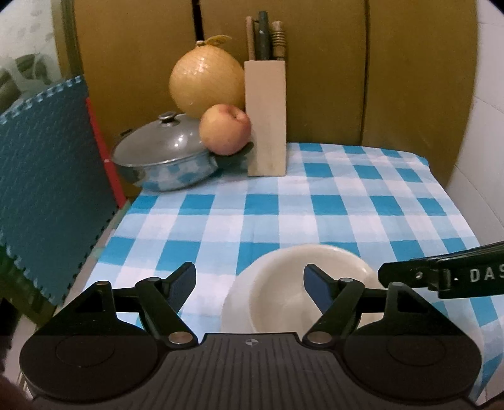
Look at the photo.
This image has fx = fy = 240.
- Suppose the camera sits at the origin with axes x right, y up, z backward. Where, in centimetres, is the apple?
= -4.0, 12.4, -32.7
